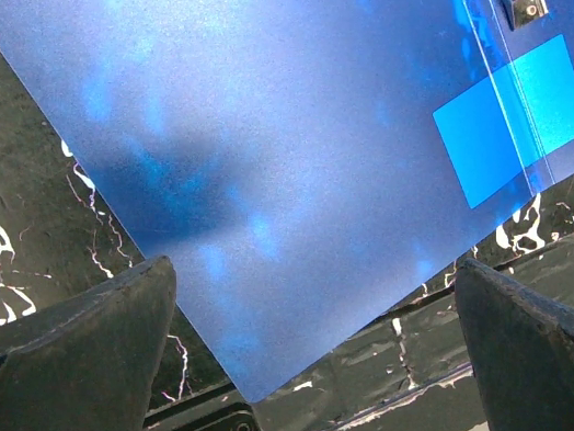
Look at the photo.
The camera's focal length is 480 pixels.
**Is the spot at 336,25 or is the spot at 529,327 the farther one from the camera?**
spot at 336,25

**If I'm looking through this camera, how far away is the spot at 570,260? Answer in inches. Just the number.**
13.8

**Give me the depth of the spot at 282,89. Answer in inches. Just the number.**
10.6

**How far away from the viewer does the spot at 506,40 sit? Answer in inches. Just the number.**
11.5

